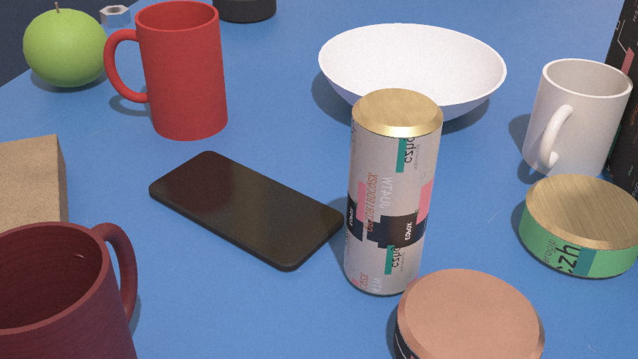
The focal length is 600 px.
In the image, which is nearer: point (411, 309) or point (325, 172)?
point (411, 309)

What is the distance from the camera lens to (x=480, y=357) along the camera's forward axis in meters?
0.33

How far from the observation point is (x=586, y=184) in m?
0.46

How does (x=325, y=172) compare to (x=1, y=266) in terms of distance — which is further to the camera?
(x=325, y=172)

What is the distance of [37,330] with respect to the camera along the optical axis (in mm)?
242

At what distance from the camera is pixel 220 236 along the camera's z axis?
17.81 inches

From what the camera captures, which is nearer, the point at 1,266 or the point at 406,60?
the point at 1,266

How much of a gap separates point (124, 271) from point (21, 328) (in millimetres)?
107

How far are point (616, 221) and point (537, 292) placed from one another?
7.6 centimetres

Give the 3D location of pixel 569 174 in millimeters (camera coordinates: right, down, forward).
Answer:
(193, -4, 465)

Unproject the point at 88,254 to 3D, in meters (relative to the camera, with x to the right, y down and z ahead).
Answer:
(-0.114, 0.037, 0.298)

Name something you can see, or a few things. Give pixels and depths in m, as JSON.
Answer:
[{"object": "bowl", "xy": [414, 65], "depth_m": 0.662}, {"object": "mug", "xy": [57, 281], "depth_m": 0.313}, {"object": "can", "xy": [389, 187], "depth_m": 0.350}]

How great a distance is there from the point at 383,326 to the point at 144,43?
30.9 centimetres

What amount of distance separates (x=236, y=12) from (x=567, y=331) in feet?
1.83

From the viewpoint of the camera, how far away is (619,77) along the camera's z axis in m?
0.51

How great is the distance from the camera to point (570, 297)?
16.18 inches

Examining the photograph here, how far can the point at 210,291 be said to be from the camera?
41.1cm

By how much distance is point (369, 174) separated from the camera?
351mm
